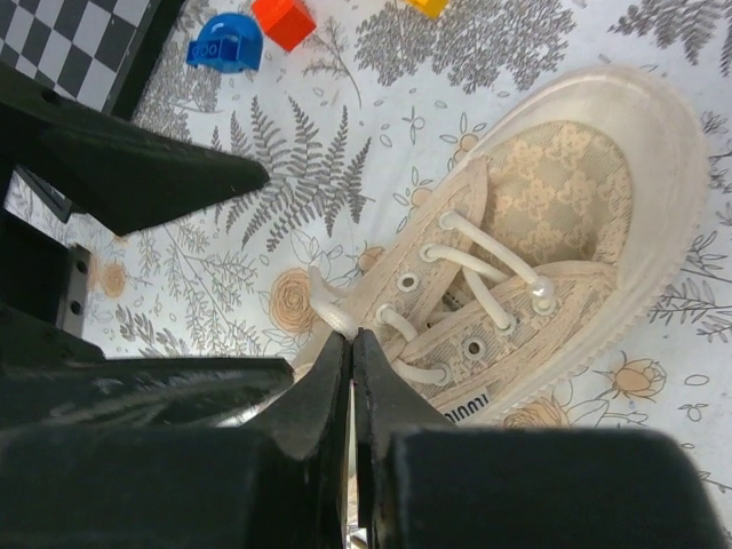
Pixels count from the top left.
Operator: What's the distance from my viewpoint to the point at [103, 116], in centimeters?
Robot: It's 17.5 cm away.
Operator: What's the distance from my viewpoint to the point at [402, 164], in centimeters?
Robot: It's 27.5 cm away.
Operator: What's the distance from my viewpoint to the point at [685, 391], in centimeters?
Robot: It's 20.7 cm away.
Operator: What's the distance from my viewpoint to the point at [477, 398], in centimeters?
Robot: It's 18.9 cm away.
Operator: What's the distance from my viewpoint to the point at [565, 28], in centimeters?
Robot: It's 24.1 cm away.
